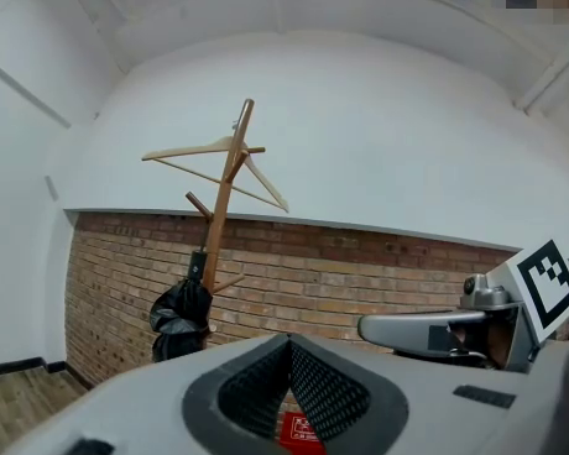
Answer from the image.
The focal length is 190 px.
As far as I can tell, the point at (282, 162) is 0.816 m from the camera.
From the viewpoint of this photo, the point at (244, 323) is 0.789 m away.
As far as I can tell, the point at (438, 165) is 0.733 m from the camera.
The point at (301, 187) is at a depth of 0.778 m.
The point at (413, 95) lies at roughly 0.839 m from the camera.
Seen from the camera, the point at (282, 172) lies at a depth of 0.804 m.
The depth of the point at (369, 254) is 0.814 m.
